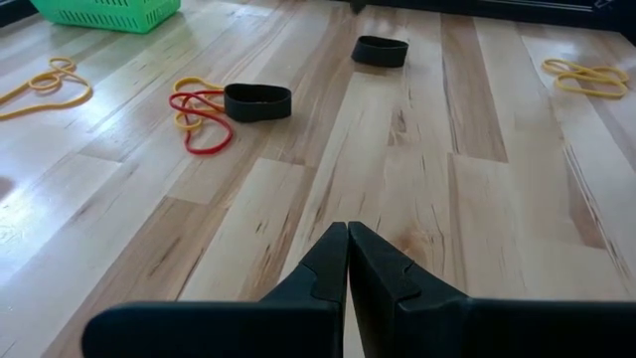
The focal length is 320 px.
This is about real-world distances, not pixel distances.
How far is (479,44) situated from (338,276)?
0.40 m

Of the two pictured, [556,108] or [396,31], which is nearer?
[556,108]

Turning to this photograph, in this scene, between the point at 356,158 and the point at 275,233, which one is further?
the point at 356,158

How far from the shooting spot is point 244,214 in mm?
194

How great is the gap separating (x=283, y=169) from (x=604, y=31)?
477mm

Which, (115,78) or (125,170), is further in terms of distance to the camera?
(115,78)

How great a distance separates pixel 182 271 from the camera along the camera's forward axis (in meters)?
0.17

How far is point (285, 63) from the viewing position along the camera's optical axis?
32.9cm

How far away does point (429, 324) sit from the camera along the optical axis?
47mm

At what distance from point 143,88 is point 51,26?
203mm

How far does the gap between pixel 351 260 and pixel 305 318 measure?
54mm

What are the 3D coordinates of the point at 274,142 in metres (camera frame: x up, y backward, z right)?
(0.029, -0.241, -0.034)

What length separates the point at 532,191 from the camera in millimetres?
214

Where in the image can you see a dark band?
(256, 101)

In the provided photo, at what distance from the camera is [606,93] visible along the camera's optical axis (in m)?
0.30

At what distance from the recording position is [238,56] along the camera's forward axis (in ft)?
1.10

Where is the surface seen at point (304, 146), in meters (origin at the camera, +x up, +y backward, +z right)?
(0.026, -0.239, -0.011)

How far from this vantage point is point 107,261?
17.0 cm
